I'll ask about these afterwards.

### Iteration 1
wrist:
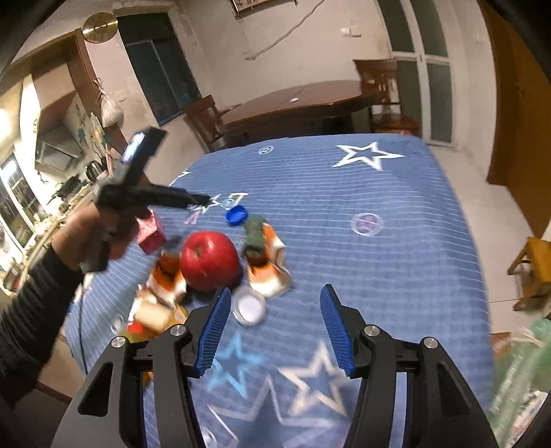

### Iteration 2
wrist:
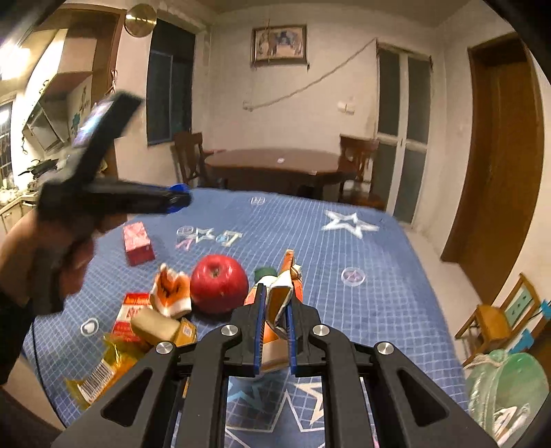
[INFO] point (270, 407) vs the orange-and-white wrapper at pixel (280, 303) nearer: The orange-and-white wrapper at pixel (280, 303)
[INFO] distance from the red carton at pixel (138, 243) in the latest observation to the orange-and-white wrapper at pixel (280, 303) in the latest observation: 0.350 m
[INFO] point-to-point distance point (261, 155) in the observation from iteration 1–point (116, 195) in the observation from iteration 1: 0.419 m
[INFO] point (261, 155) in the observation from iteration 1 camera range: 0.544 m
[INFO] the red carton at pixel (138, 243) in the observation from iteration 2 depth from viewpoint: 0.338 m
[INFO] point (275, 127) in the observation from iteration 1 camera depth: 1.014 m
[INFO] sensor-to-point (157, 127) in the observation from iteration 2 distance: 1.519 m
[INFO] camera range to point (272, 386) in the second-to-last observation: 0.165 m
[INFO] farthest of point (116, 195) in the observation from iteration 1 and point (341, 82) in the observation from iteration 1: Point (341, 82) in the observation from iteration 1
